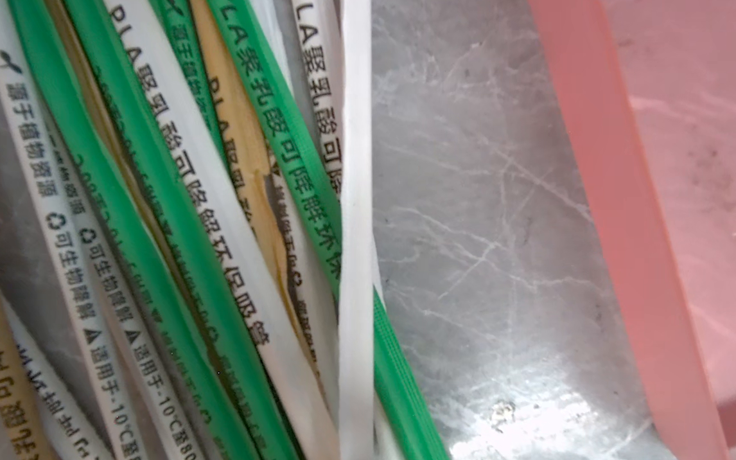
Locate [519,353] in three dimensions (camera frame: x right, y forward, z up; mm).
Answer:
(45, 124, -35)

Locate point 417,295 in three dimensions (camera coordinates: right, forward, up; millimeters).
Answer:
(15, 126, -19)

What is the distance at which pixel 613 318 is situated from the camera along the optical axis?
12.2 centimetres

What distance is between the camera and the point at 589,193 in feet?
0.40

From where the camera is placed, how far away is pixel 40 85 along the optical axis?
11.7 centimetres

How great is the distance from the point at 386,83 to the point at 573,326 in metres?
0.09

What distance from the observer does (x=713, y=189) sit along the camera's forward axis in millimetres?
117

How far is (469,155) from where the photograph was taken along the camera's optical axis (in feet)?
0.41

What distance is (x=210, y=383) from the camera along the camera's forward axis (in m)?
0.12

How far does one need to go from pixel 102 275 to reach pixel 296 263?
5.5cm

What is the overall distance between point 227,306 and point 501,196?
81 millimetres

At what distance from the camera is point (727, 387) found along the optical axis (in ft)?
0.39

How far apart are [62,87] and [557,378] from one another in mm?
154

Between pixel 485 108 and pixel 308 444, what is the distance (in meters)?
0.10

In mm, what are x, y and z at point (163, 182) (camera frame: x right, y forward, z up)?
(-53, 116, 11)

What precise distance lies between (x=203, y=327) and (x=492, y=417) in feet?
0.29

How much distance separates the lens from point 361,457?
0.11 meters

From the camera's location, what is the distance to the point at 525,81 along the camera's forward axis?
0.400 ft
